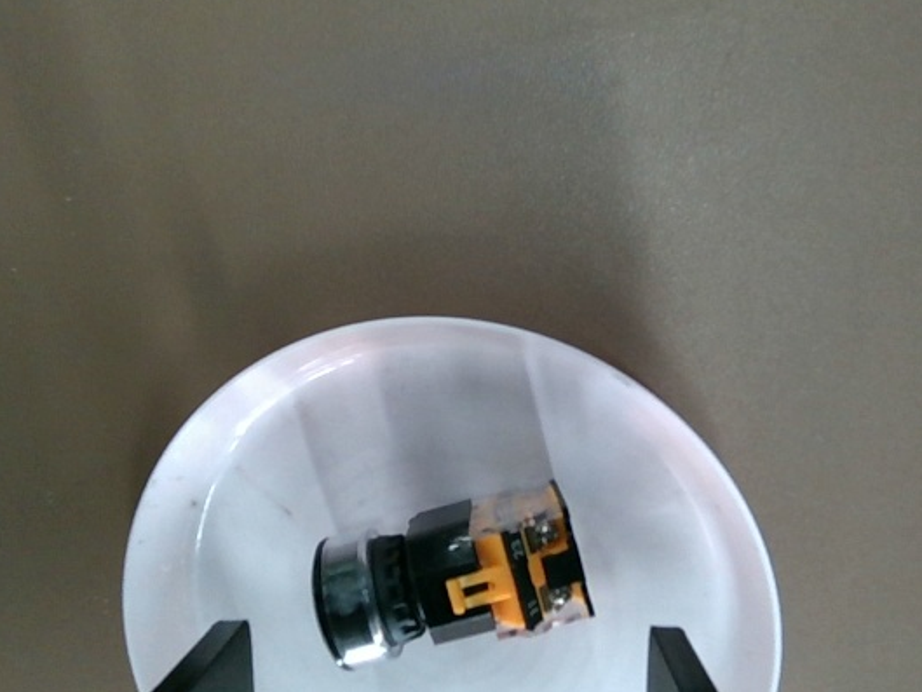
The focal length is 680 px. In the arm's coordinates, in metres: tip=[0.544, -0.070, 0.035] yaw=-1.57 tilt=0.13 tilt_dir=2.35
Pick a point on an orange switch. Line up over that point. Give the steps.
Orange switch: pixel (464, 583)
Where the gripper would land: (457, 638)
Gap right in the picture ≈ 0.002 m
Gap up in the picture ≈ 0.016 m
Picture right, in the arm's axes = (cos(yaw), sin(yaw)) = (cos(-1.57), sin(-1.57)) = (0.001, -1.000)
Picture up, in the arm's axes = (-sin(yaw), cos(yaw)) = (1.000, 0.001)
Move = gap right × picture right + gap up × picture up = 0.002 × (0.001, -1.000) + 0.016 × (1.000, 0.001) = (0.016, -0.002) m
Goal = tip + move = (0.544, -0.070) + (0.016, -0.002) = (0.560, -0.072) m
Distance to move = √(0.016² + (-0.002)²) = 0.016 m
Lined up already (within 0.02 m)? 0.016 < 0.02, so yes
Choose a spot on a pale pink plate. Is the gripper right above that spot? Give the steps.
Pale pink plate: pixel (461, 366)
Where the gripper would land: (457, 638)
Gap right in the picture ≈ -0.002 m
Gap up in the picture ≈ 0.062 m
Picture right, in the arm's axes = (cos(yaw), sin(yaw)) = (cos(-1.57), sin(-1.57)) = (0.001, -1.000)
Picture up, in the arm's axes = (-sin(yaw), cos(yaw)) = (1.000, 0.001)
Move = gap right × picture right + gap up × picture up = -0.002 × (0.001, -1.000) + 0.062 × (1.000, 0.001) = (0.062, 0.002) m
Goal = tip + move = (0.544, -0.070) + (0.062, 0.002) = (0.606, -0.068) m
Distance to move = √(0.062² + 0.002²) = 0.062 m
Lined up (within 0.02 m)? 0.062 ≥ 0.02, so no
